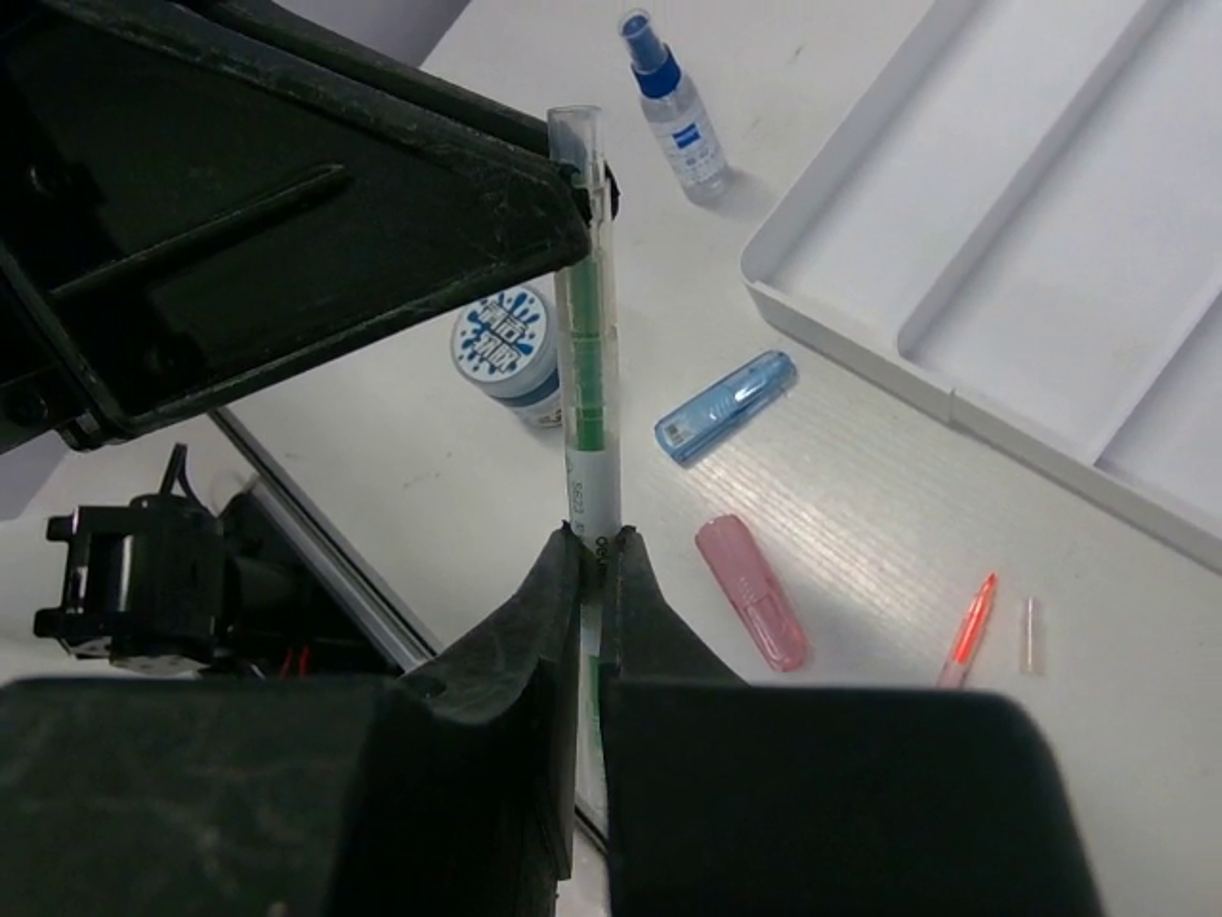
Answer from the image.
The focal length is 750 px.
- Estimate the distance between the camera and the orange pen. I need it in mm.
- ~343 millimeters
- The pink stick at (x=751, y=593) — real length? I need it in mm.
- ~85 millimeters
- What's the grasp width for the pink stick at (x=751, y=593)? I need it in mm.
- ~26 millimeters
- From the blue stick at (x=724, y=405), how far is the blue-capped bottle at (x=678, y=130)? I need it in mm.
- ~153 millimeters
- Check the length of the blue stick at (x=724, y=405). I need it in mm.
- ~85 millimeters
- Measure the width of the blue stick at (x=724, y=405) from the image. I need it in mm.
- ~28 millimeters
